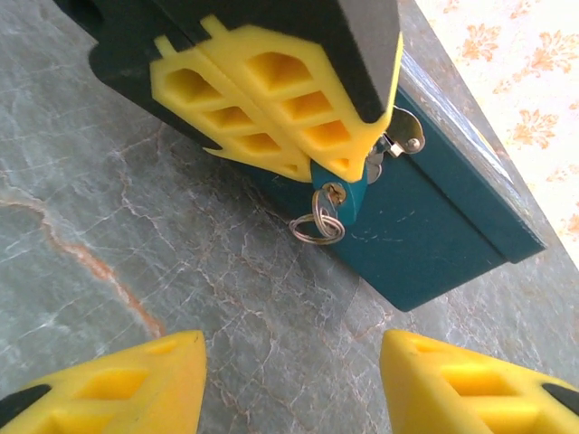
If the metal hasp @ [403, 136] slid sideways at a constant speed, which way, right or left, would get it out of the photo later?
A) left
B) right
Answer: A
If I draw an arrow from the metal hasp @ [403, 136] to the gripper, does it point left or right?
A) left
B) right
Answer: A
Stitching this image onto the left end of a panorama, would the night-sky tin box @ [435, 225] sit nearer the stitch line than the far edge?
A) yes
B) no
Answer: A
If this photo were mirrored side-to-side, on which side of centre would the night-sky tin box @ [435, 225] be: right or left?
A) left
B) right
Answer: A
